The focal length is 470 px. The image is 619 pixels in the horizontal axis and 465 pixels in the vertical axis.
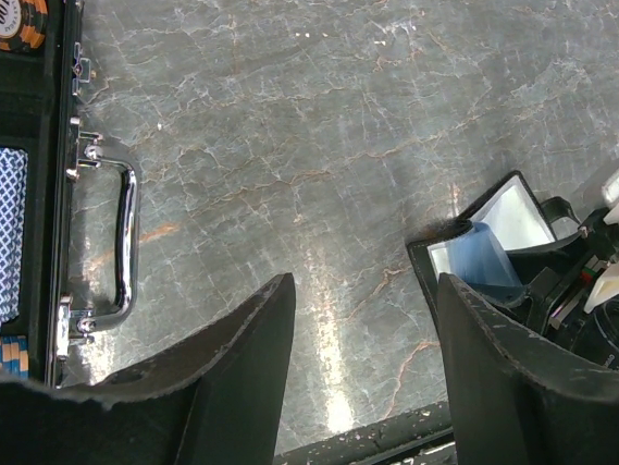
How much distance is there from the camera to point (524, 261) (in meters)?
0.328

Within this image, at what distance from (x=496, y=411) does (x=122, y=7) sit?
320 mm

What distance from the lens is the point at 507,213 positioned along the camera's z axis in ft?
1.244

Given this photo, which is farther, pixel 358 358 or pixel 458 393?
pixel 358 358

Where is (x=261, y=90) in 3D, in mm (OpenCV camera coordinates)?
(-32, -97, 329)

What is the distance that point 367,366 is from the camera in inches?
13.87

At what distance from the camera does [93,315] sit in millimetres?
276

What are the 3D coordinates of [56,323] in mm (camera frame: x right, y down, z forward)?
(-129, 47, 261)

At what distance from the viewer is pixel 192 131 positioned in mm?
317

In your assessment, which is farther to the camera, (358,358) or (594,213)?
(358,358)

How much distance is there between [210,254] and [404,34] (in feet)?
0.729

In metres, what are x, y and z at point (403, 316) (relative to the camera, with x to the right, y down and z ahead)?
(0.073, 0.065, 0.361)

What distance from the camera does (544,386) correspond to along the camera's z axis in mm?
60

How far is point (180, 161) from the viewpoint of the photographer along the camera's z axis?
12.39 inches

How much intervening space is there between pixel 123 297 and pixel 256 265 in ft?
0.270

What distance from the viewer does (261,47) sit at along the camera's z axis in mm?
329

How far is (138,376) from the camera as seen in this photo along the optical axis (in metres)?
0.077

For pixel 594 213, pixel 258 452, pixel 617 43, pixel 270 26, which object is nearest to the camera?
pixel 258 452

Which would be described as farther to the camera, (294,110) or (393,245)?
(393,245)

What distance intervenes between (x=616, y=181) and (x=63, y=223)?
279 mm

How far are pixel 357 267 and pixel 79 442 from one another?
12.12 inches

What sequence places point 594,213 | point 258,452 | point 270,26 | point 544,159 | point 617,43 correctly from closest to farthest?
point 258,452 < point 594,213 < point 270,26 < point 544,159 < point 617,43

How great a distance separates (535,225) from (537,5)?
0.201 metres
